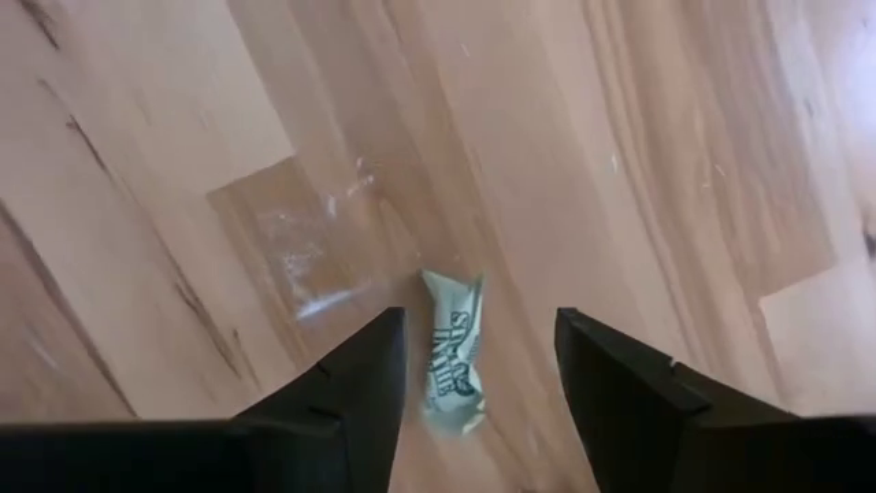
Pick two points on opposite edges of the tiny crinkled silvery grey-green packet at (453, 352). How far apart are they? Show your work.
True size ≈ 5.4 cm
Opposite edges: (453, 279), (454, 433)
Size in pixels = sqrt((454 - 453)^2 + (433 - 279)^2) = 154 px
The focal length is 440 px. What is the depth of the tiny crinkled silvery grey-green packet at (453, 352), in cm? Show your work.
Distance = focal length * true size / size in pixels = 440 * 5.4 / 154 = 15.4 cm
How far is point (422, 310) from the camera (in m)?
0.15
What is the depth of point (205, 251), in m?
0.15
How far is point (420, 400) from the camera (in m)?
0.16
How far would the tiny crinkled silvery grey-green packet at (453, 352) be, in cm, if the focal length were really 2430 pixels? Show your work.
Distance = focal length * true size / size in pixels = 2430 * 5.4 / 154 = 85.2 cm
